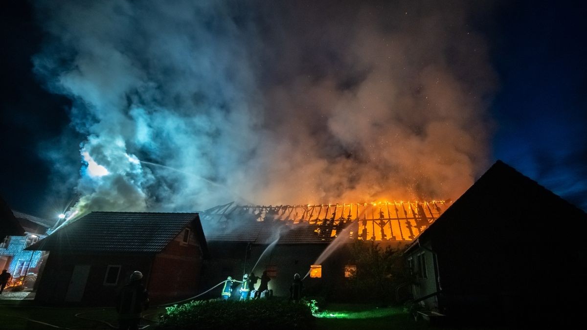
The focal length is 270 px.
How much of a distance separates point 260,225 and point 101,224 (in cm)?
1305

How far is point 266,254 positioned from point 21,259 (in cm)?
2866

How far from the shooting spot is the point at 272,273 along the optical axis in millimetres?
22797

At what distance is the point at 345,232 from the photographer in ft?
78.9

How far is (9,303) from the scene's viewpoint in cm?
1527

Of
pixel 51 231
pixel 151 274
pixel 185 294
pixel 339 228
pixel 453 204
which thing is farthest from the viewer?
pixel 51 231

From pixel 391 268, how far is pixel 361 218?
1105 cm

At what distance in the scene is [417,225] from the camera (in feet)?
87.1

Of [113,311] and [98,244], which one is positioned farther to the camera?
[98,244]

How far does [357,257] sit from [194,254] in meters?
12.8

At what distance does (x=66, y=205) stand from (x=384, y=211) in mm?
48465

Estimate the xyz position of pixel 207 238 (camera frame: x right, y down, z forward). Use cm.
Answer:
(-792, 673, 2516)

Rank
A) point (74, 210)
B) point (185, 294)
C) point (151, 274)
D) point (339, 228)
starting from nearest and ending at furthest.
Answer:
point (151, 274)
point (185, 294)
point (339, 228)
point (74, 210)

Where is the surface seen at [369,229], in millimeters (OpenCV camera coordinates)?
(7615, 6415, 27453)

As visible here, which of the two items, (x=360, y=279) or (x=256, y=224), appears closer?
(x=360, y=279)

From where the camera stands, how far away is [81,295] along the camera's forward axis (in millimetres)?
16828

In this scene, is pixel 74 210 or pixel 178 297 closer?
pixel 178 297

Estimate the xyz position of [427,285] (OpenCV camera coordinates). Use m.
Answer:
(6.75, 6.08, 13.79)

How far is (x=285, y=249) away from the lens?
23.5 meters

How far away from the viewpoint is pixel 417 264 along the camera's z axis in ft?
55.1

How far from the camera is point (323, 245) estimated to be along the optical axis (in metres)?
22.9

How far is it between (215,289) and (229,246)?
3.61 m

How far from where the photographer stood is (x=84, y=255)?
1773 cm
